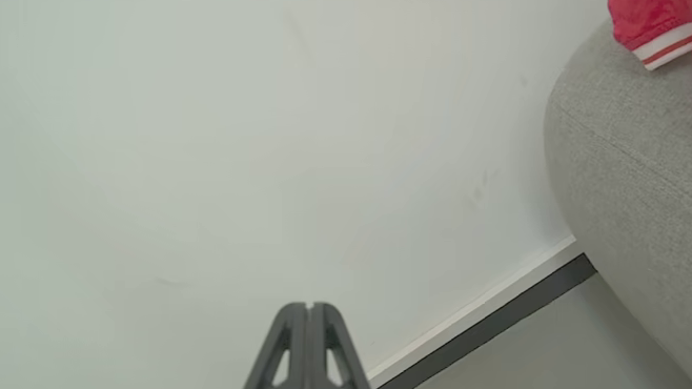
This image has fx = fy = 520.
Which object, the surface at x=450, y=313 or the surface at x=626, y=182, has more distance to the camera?
surface at x=450, y=313
Which object, the surface at x=389, y=218 or the surface at x=106, y=90, has more distance to the camera?
surface at x=389, y=218
How far does the camera sit from the surface at x=184, y=103 in cm?
56
What distance is there between the surface at x=450, y=313 and the surface at x=106, y=90 in cm?
51
Distance of the surface at x=133, y=186 from the lens in cm?
59
Let me know the depth of the surface at x=150, y=204. Answer in cm.
60
Please determine how far apart the surface at x=150, y=204 and the surface at x=133, y=186 are. Answer in cm.
3
